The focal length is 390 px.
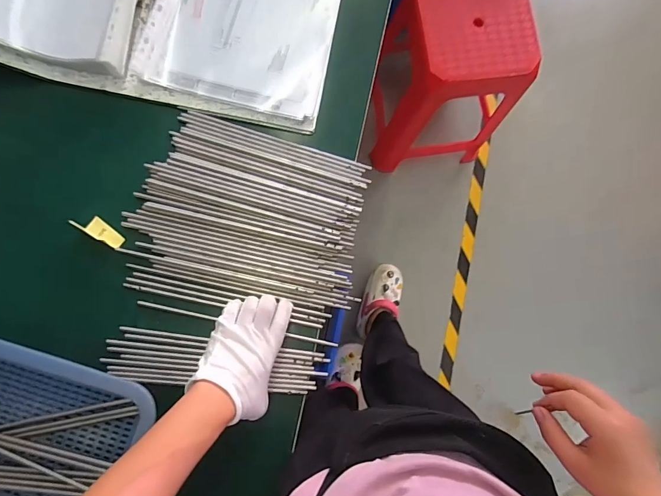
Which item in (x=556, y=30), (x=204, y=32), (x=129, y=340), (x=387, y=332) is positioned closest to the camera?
(x=129, y=340)

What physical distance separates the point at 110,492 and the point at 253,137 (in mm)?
403

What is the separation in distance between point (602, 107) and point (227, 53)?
1.465 meters

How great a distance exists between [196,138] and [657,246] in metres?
1.584

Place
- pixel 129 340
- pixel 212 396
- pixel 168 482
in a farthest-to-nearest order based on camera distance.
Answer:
pixel 129 340 > pixel 212 396 > pixel 168 482

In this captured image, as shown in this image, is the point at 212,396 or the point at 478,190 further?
the point at 478,190

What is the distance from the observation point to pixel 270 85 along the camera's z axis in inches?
20.08

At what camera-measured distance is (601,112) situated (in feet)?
4.763

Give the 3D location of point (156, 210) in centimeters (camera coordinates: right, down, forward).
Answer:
(-22.1, -4.6, 47.5)

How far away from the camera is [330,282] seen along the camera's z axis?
48.2 cm

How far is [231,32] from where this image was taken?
0.519 m

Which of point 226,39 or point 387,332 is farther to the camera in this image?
point 387,332

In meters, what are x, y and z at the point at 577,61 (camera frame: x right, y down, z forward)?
(0.910, -0.688, 1.509)

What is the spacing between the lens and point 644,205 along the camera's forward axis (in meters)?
1.385

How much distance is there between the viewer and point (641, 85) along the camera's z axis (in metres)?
1.359

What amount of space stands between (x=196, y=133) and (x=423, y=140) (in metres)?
0.998

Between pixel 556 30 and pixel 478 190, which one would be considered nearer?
pixel 478 190

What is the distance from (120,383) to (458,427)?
13.71 inches

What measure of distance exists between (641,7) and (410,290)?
1.213 metres

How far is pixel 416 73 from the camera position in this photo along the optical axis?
91.7 cm

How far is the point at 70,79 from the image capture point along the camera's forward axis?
49.1cm

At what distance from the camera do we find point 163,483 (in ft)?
0.937

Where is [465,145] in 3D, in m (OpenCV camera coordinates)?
(0.403, -0.309, 1.203)
